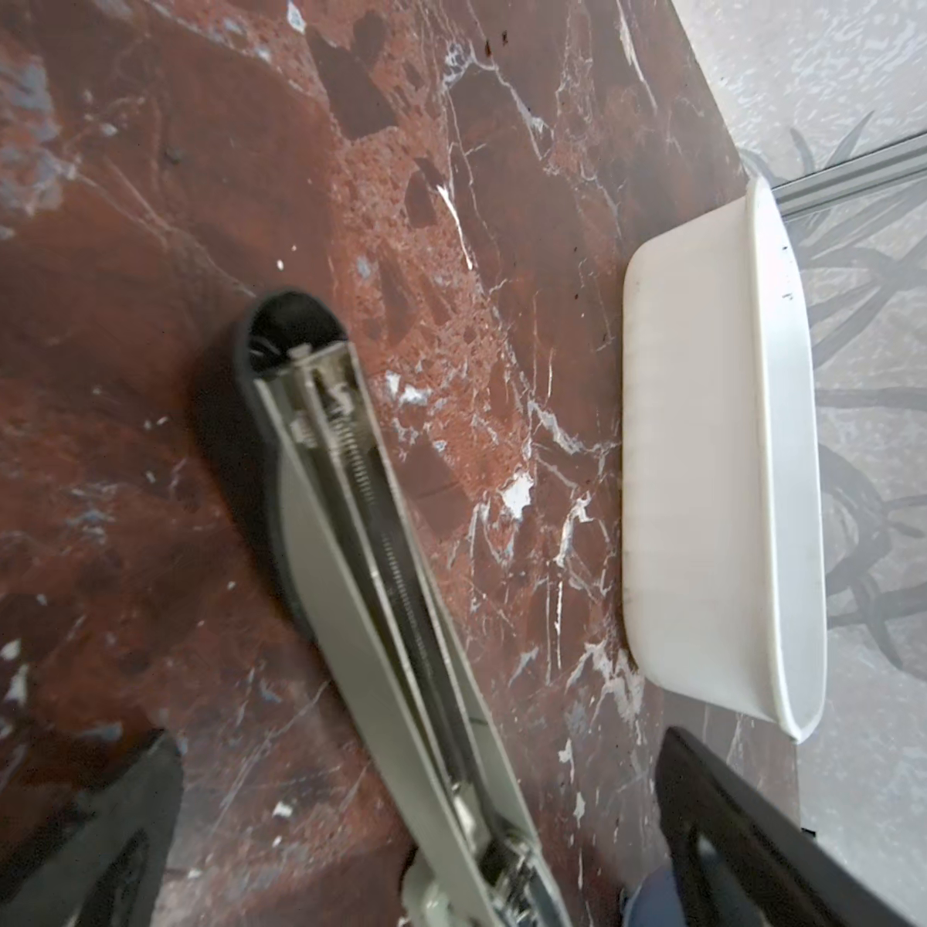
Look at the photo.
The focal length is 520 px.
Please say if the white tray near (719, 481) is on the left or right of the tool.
Right
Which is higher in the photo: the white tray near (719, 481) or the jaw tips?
The white tray near (719, 481)
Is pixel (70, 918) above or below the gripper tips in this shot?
Below
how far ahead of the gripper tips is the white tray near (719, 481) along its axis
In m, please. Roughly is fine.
0.13 m
